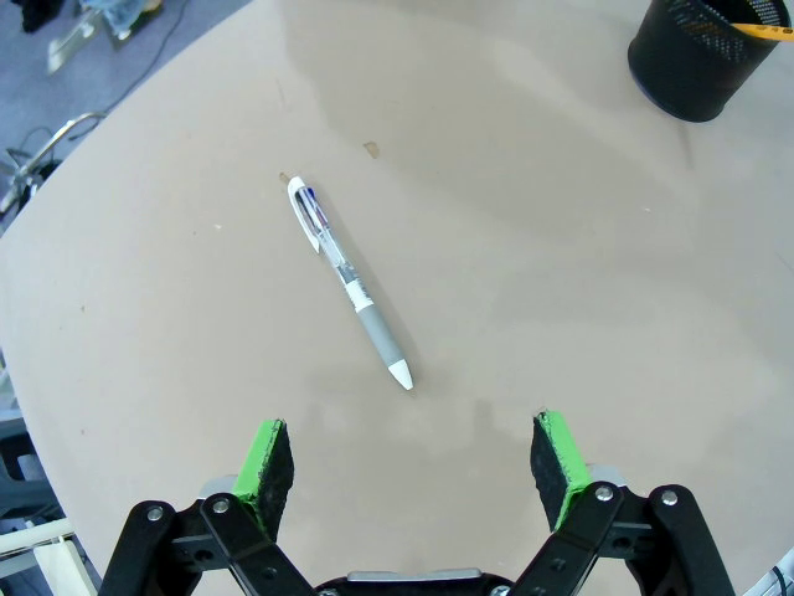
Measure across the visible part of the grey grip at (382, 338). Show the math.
Actual span ≈ 3.3 cm
Endpoints: (365, 308), (395, 362)
Span in pixels = √((395 - 365)² + (362 - 308)²) = 62 px
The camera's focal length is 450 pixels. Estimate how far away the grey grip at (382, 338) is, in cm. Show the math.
Distance = focal length · actual span / span in pixels = 450 · 3.3 / 62 = 24.0 cm
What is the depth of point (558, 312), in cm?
23.9
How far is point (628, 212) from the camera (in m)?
0.239
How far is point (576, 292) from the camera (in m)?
0.238
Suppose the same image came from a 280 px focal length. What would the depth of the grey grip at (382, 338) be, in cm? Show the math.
Distance = focal length · actual span / span in pixels = 280 · 3.3 / 62 = 14.9 cm
